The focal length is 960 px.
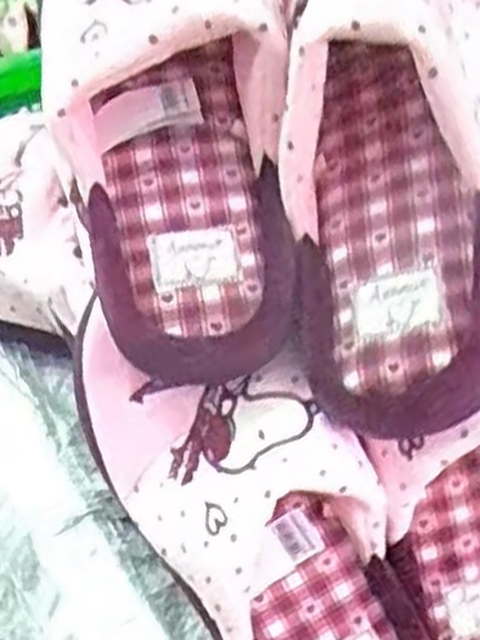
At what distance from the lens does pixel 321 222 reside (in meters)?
0.388

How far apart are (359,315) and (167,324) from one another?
7.2 centimetres

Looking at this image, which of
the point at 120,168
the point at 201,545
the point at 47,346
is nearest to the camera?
the point at 201,545

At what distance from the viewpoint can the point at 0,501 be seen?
1.608ft

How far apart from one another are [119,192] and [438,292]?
132mm

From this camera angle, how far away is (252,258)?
0.382 metres

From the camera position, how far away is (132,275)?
0.374 meters

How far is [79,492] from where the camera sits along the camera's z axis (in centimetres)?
46.8

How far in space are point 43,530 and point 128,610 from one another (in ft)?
0.216

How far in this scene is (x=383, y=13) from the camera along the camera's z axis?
342 millimetres

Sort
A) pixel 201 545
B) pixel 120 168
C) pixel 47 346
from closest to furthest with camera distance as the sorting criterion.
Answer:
pixel 201 545
pixel 120 168
pixel 47 346

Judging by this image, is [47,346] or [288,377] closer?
[288,377]

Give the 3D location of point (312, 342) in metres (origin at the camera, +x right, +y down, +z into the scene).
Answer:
(0.028, 0.009, 0.369)

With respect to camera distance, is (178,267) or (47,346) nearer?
(178,267)

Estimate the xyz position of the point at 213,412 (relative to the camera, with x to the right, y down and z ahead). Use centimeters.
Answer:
(-1.0, 3.6, 37.7)

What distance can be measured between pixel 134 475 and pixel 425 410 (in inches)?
4.64

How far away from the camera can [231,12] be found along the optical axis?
367 millimetres

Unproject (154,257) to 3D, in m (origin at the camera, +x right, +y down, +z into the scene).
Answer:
(-0.034, -0.024, 0.380)

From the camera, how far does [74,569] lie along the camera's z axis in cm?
44.9

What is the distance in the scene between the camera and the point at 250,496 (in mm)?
345

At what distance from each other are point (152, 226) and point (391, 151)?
0.319 feet

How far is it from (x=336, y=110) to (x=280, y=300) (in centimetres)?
8.6

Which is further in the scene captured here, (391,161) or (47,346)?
(47,346)
